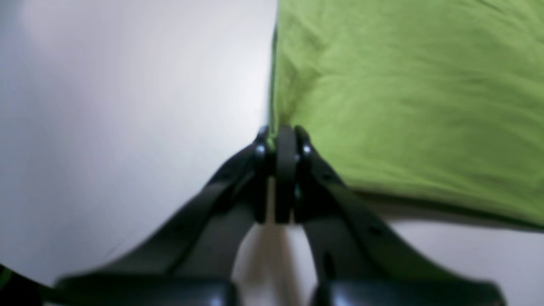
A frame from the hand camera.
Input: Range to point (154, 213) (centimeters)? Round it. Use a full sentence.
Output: In camera coordinates, point (154, 213) has a depth of 15 centimeters.
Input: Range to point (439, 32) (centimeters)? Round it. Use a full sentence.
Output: In camera coordinates, point (439, 32) has a depth of 20 centimeters.
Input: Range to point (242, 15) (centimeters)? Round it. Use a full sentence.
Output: In camera coordinates, point (242, 15) has a depth of 19 centimeters.
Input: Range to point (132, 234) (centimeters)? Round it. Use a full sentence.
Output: In camera coordinates, point (132, 234) has a depth of 14 centimeters.
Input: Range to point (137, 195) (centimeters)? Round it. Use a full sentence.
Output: In camera coordinates, point (137, 195) has a depth of 15 centimeters.
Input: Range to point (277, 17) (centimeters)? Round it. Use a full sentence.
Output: In camera coordinates, point (277, 17) has a depth of 19 centimeters.
